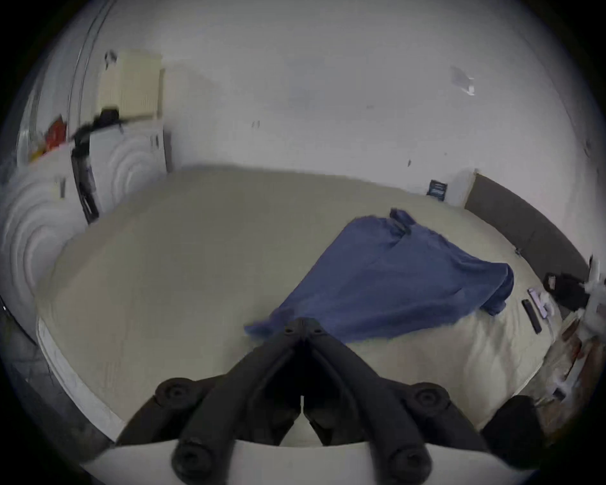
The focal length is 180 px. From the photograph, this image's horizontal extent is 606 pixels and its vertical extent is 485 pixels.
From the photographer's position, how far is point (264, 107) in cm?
84.2

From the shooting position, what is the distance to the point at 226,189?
0.64 meters

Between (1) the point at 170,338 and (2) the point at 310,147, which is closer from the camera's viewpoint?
(1) the point at 170,338

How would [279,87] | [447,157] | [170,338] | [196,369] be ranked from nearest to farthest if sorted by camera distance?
[196,369]
[170,338]
[279,87]
[447,157]

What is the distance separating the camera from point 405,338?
9.09 inches

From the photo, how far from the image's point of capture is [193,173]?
2.751 ft

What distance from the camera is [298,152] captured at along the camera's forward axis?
3.261ft

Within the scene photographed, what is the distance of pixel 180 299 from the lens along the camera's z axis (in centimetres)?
24.0

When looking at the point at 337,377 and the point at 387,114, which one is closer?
the point at 337,377

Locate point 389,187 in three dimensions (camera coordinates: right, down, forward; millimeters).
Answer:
(518, -329, 981)

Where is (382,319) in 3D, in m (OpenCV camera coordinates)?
(0.120, 0.117, 0.244)

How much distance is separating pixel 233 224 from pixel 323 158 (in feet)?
2.60

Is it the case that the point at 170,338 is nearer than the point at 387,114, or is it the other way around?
the point at 170,338

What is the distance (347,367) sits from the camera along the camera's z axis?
6.2 cm

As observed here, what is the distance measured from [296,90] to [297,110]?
0.400 feet

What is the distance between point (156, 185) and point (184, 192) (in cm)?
27.1

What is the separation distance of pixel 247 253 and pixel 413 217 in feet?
2.05

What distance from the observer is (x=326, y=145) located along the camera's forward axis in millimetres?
966

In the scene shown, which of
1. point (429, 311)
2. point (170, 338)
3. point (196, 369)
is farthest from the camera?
point (429, 311)

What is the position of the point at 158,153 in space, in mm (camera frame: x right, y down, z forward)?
(-864, -535, 782)

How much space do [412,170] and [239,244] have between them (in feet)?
3.86

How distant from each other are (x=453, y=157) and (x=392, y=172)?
534mm

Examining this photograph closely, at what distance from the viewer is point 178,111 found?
31.51 inches
